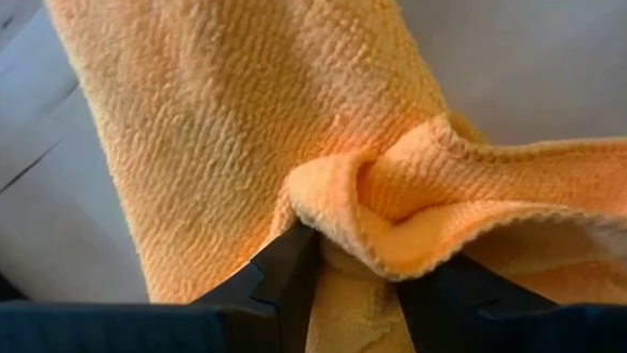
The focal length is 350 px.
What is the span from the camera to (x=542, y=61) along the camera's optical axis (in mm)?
94

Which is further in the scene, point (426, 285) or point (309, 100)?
point (309, 100)

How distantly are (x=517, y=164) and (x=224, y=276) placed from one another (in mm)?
90

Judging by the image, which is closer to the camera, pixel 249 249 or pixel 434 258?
pixel 434 258

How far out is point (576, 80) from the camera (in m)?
0.093

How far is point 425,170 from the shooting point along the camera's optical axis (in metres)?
0.088

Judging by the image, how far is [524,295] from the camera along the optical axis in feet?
0.194

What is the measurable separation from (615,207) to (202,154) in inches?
4.49

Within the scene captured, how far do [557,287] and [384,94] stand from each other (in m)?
0.074

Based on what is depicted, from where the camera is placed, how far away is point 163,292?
11.6 cm

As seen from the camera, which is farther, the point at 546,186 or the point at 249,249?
the point at 249,249

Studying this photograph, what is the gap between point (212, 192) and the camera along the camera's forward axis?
0.108 m

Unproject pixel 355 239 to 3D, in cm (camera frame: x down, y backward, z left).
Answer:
(1.4, -7.7, -0.9)

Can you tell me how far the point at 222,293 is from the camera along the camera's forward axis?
0.062 metres

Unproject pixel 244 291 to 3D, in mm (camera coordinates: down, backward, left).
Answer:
(20, -62, 12)

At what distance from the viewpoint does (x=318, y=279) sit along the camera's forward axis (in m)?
0.095

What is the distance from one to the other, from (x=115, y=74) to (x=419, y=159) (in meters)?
0.096

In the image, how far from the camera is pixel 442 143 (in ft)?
0.281

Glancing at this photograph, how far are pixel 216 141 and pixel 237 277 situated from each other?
0.050 m

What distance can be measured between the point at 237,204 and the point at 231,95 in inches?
1.26

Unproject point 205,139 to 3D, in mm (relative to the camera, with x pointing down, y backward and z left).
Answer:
(-11, -106, 32)
